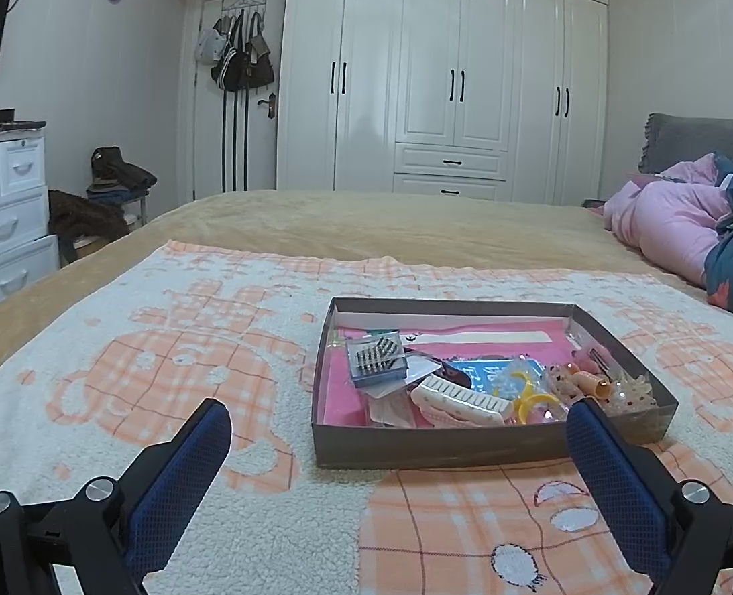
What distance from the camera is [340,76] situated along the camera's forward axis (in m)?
2.474

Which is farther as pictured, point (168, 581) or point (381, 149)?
point (381, 149)

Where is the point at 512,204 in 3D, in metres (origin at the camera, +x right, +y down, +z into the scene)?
(0.653, -0.419, 1.746)

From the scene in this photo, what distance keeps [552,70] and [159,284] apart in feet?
9.708

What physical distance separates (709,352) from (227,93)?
3464 millimetres

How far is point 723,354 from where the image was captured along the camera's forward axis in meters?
0.409

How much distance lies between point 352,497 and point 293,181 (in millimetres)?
2682

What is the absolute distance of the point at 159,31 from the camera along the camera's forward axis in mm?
2348

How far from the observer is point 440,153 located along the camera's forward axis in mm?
2668

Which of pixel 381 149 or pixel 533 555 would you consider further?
pixel 381 149

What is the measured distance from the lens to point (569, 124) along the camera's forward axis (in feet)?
8.423

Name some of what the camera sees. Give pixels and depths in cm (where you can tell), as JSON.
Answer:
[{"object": "blanket", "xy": [195, 401]}, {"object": "white hair clip", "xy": [464, 404], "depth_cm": 28.8}, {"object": "grey comb-like clip", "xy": [378, 364], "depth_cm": 30.4}, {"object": "shallow brown cardboard tray", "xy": [464, 449], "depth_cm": 26.9}]

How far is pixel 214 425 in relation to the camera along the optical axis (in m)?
0.098

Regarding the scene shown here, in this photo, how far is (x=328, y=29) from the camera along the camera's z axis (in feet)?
7.706

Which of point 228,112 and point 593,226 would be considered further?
point 228,112

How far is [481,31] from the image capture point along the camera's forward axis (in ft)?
7.712

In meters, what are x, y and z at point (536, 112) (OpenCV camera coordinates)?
(1.186, -1.321, 2.548)

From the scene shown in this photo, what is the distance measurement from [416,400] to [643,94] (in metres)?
2.882
